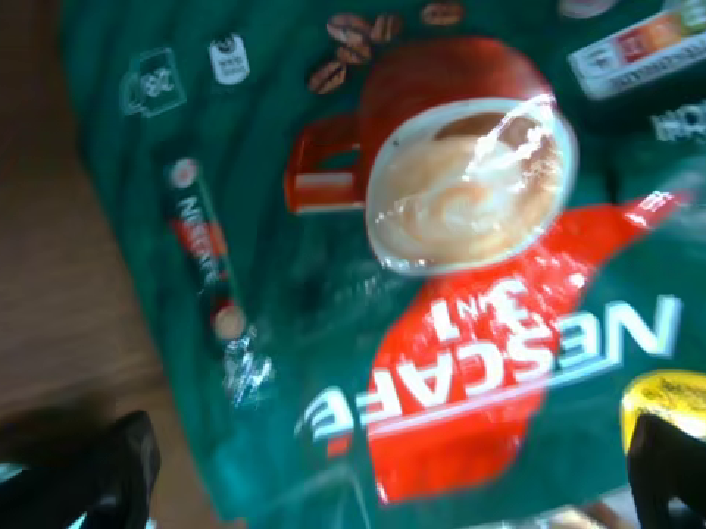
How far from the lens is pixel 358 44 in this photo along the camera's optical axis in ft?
0.405

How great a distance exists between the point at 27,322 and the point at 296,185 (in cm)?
15.0

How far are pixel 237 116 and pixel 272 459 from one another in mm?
98

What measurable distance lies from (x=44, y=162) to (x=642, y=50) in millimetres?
217

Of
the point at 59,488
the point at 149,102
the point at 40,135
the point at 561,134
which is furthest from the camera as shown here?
the point at 40,135

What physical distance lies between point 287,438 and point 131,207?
0.080m

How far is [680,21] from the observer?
114mm

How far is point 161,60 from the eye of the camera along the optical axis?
13.5cm

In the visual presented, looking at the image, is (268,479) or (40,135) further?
(40,135)

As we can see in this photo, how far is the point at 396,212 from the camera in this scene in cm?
12.2

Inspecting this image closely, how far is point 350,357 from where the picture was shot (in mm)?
135

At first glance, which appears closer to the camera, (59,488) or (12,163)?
(59,488)

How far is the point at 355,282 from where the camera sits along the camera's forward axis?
128 mm

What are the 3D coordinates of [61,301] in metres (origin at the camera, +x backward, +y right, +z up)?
(-0.206, -0.119, -0.015)

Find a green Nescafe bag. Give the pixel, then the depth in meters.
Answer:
(471, 250), 0.127 meters

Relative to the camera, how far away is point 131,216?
0.141 meters

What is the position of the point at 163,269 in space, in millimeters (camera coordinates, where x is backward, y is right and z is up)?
(-139, -53, -1)

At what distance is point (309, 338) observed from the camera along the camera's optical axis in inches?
5.22
